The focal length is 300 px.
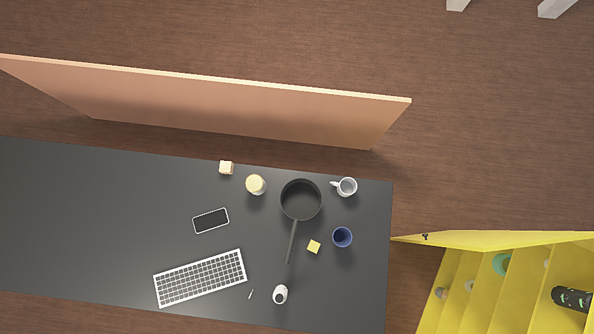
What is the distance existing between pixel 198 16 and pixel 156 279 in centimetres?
181.3

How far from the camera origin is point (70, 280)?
3.968 ft

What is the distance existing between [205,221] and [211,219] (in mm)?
24

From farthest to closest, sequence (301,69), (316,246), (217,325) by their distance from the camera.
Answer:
(301,69) → (217,325) → (316,246)

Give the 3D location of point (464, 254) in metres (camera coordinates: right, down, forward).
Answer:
(0.905, 0.471, 1.607)

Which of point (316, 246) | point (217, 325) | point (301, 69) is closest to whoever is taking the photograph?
point (316, 246)

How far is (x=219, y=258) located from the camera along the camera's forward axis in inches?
47.46

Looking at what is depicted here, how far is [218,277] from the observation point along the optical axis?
119.4 cm

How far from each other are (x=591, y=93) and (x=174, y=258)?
2.75m

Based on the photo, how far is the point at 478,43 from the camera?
82.02 inches

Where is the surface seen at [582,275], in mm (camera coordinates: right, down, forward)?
(1004, 381, 1047)

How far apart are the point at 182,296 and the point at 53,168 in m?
0.81

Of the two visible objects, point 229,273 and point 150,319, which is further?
point 150,319

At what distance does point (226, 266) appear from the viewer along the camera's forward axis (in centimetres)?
120.2

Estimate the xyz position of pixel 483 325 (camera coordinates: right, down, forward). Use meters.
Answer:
(0.855, 0.724, 1.362)

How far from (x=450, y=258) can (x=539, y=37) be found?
1685mm

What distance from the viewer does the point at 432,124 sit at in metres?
1.97

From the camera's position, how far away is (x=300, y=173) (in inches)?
50.81

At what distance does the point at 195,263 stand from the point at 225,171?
38.9 centimetres

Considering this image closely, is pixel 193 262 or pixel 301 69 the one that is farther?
pixel 301 69

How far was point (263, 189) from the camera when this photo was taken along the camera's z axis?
1.22m

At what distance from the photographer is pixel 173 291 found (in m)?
1.18

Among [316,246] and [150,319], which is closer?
[316,246]
